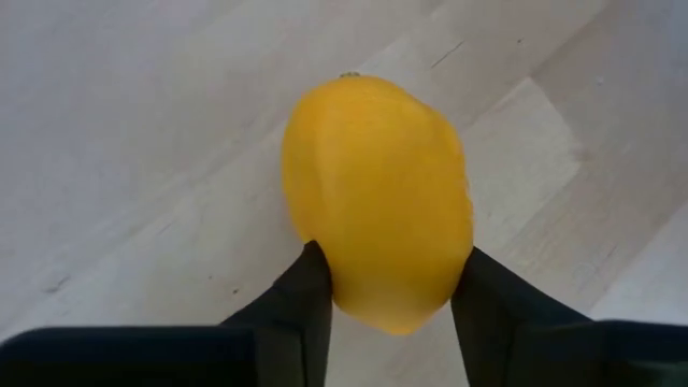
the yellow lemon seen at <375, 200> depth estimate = 9.2 cm
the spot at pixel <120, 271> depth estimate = 12.6 cm
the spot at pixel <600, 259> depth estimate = 17.6 cm
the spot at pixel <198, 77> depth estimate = 13.5 cm
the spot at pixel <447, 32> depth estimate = 16.0 cm
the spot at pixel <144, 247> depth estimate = 12.8 cm
